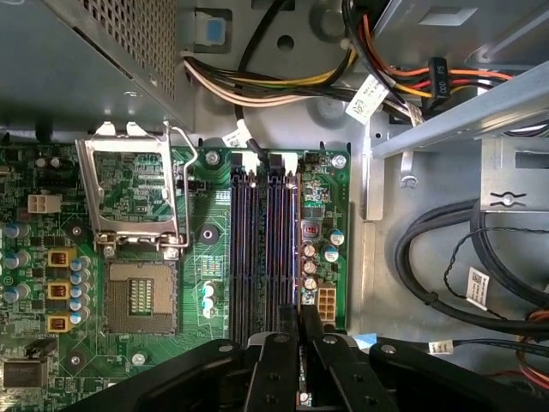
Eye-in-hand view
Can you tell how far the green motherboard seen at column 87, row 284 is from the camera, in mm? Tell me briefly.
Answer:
Roughly 192 mm.
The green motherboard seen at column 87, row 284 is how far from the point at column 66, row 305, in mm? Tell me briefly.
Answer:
Around 17 mm.
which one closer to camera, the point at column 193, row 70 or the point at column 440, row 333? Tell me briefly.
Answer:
The point at column 193, row 70 is nearer the lens.
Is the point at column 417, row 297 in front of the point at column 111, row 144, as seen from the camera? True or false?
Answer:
False.
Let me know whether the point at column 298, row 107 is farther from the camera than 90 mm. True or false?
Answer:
True.
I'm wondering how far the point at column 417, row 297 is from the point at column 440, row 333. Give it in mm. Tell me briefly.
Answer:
Somewhere around 34 mm.
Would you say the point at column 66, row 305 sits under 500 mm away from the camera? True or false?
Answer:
True.
